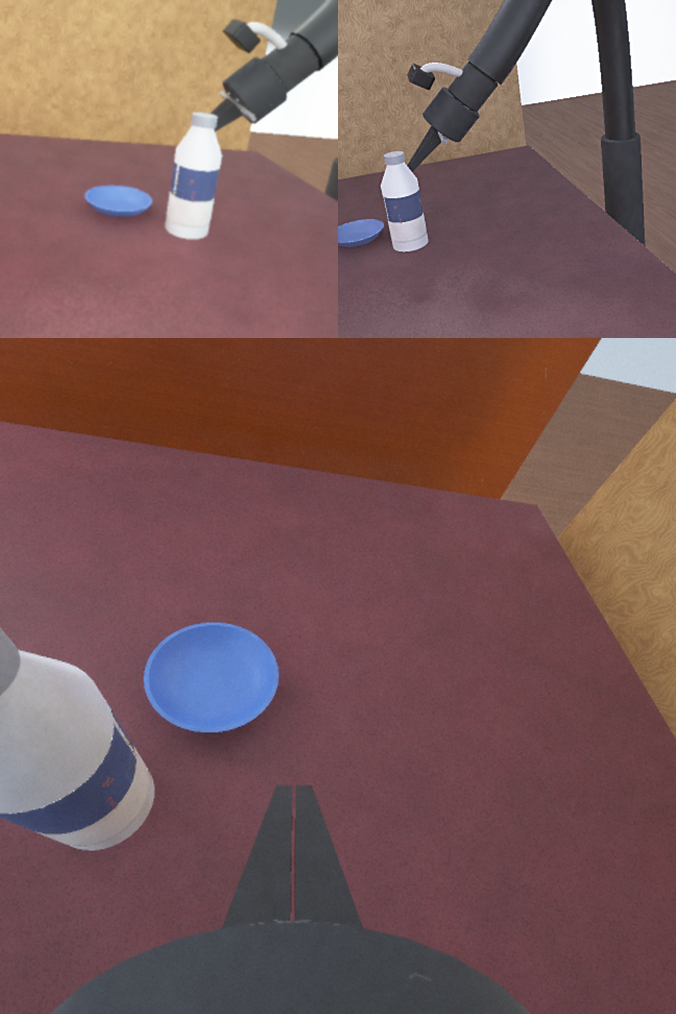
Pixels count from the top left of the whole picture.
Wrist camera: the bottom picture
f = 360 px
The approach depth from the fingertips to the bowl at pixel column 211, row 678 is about 13 cm.
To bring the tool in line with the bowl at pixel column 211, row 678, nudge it left.
